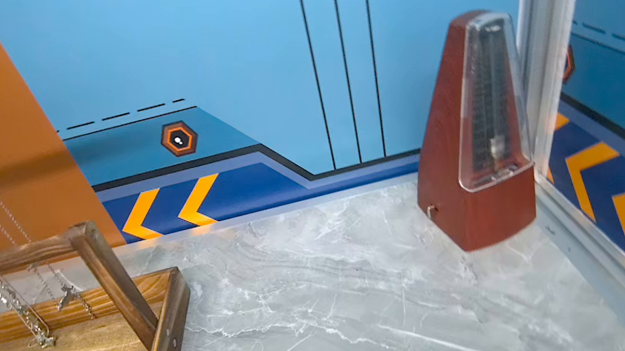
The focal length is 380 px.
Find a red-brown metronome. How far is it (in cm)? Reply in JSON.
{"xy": [477, 186], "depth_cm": 36.7}
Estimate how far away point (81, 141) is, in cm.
47.8
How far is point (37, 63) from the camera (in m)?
0.424
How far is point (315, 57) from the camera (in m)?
0.459
